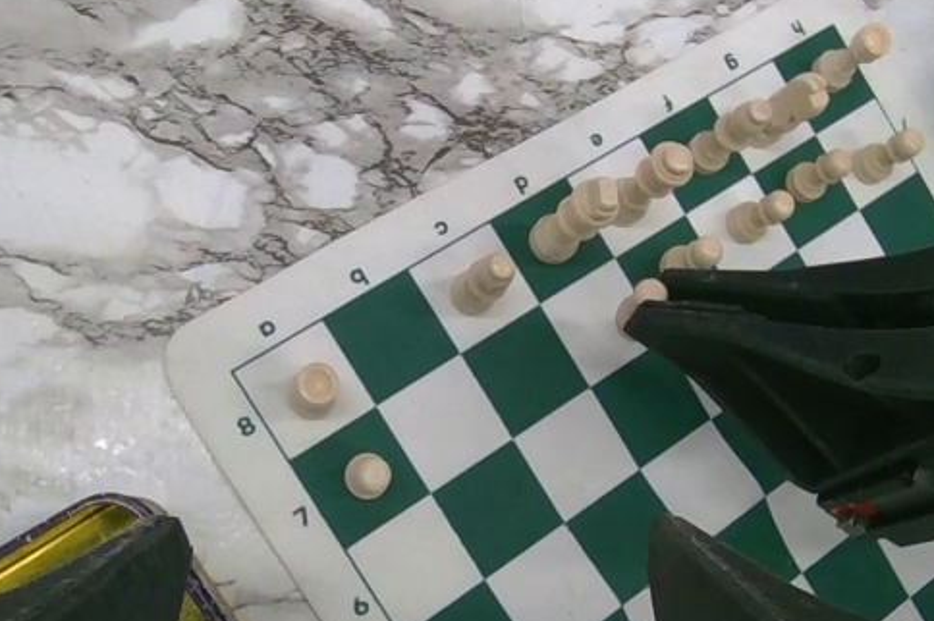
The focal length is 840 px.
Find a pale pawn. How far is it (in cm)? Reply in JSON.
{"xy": [757, 215], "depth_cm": 32.9}
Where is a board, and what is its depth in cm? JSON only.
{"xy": [547, 436], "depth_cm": 31.4}
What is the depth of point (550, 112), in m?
0.328
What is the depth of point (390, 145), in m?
0.312
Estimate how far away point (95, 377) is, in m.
0.282
